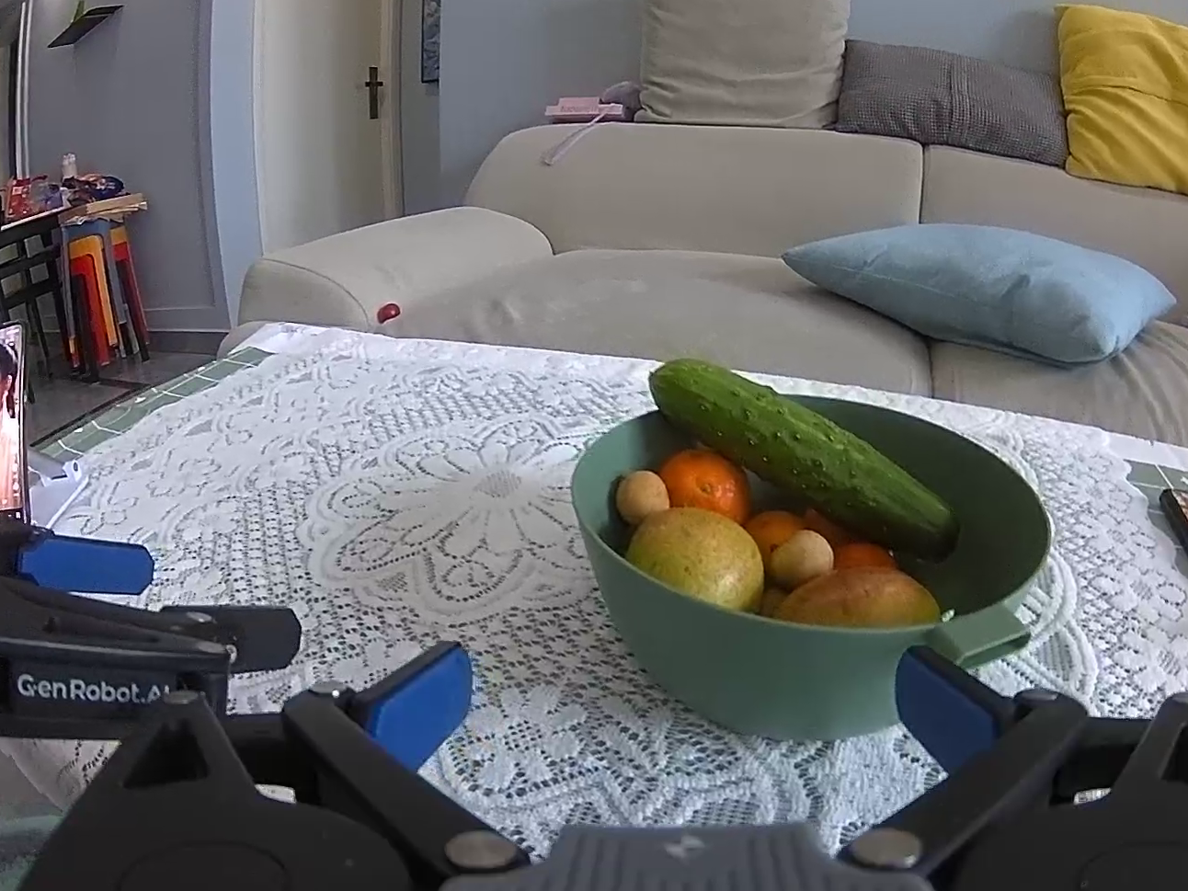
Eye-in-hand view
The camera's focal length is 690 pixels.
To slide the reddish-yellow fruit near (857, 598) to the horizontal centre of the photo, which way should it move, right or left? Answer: left
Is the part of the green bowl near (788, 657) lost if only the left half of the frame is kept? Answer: yes
